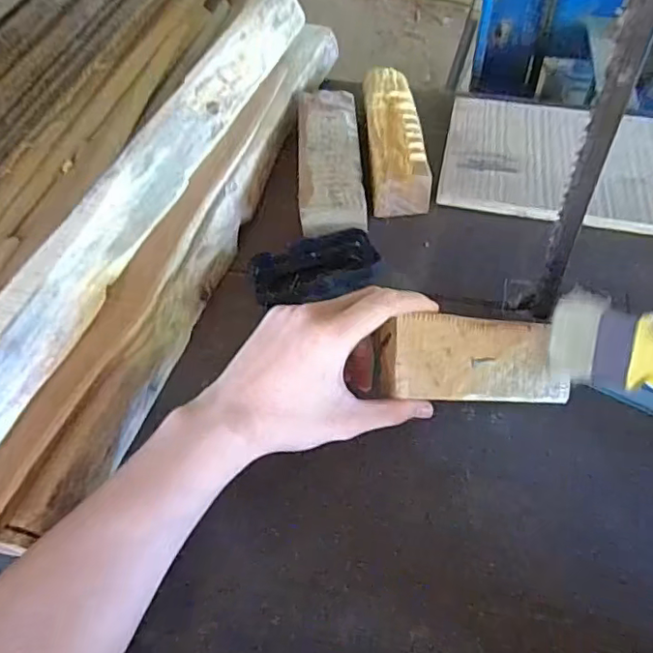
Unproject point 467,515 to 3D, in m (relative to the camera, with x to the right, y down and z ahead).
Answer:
(0.095, 0.125, 0.362)

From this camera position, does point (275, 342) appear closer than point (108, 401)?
Yes

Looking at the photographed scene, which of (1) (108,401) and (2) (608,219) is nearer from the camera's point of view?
(1) (108,401)

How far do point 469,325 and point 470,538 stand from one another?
0.139m

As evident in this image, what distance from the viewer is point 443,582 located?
1.124 feet

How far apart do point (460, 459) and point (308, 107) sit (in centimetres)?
39.0

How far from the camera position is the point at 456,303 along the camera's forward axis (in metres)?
0.474

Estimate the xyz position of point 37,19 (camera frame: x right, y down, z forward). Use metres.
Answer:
(-0.690, -0.739, 1.429)

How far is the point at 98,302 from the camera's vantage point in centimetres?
41.8

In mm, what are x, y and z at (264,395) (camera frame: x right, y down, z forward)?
(-35, 40, 330)

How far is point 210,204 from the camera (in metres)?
0.492

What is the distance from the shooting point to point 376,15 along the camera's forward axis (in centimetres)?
216.3

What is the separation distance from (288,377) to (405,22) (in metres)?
2.208

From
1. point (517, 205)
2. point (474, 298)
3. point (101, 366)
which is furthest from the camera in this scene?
point (517, 205)

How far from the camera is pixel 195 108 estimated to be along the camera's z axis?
518 mm

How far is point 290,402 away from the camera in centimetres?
32.9

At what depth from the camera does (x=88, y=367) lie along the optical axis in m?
0.394

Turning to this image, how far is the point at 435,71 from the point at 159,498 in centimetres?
198.6

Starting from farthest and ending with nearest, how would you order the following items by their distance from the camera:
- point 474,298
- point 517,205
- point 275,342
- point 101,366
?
point 517,205 > point 474,298 > point 101,366 > point 275,342

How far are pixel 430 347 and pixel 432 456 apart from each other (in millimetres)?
81

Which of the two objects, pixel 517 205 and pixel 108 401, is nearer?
pixel 108 401

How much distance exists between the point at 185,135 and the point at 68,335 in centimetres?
21.0

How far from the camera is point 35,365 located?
37.6 centimetres
